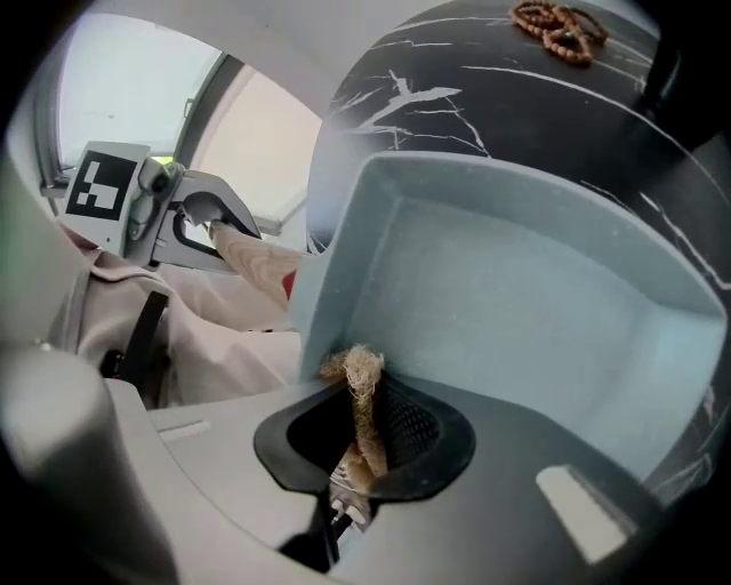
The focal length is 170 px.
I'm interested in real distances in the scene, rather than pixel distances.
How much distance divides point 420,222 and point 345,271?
0.161ft

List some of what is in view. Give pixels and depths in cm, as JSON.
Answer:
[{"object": "pale blue square pan", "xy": [515, 298], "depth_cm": 6.6}]

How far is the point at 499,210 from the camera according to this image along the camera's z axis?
6.4cm

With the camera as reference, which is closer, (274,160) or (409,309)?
(409,309)

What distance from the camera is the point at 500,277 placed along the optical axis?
70 millimetres

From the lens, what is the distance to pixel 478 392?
72mm

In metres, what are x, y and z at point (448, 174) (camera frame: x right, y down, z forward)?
(0.034, -0.047, 0.060)

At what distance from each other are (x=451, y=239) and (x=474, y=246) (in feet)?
0.04

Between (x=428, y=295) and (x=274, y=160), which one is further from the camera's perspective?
(x=274, y=160)

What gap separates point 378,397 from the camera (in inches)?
3.65

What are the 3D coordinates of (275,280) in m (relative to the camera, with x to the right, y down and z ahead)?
(-0.060, -0.006, 0.106)

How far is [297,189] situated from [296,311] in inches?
46.03

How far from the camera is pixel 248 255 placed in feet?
0.40

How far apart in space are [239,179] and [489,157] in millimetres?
1219

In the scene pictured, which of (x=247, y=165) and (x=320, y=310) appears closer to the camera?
(x=320, y=310)

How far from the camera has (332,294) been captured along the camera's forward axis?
9.0cm

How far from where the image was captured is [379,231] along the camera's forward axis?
0.10 meters

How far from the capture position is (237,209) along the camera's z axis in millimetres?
150
